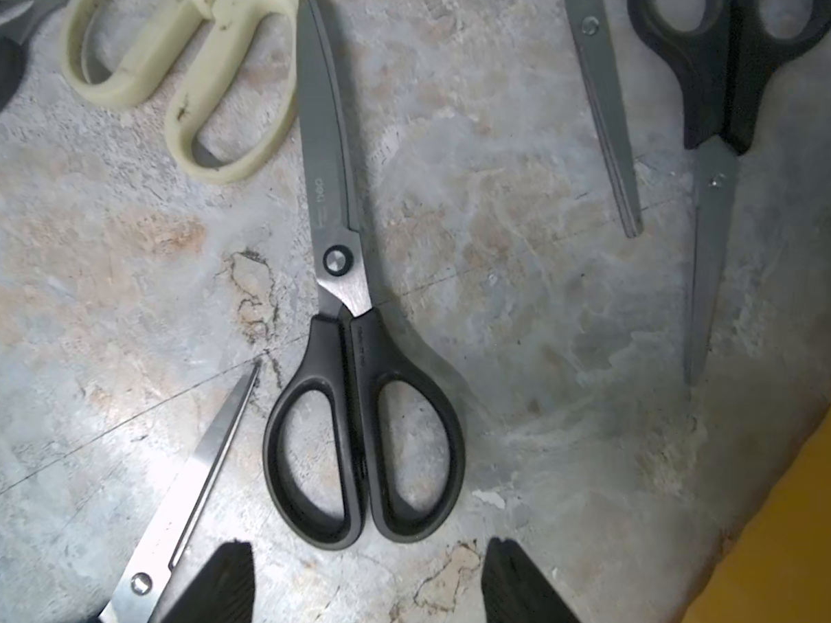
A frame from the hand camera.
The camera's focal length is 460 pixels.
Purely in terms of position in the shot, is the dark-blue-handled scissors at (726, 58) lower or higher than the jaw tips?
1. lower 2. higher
2.

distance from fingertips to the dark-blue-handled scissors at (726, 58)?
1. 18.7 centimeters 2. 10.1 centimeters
1.

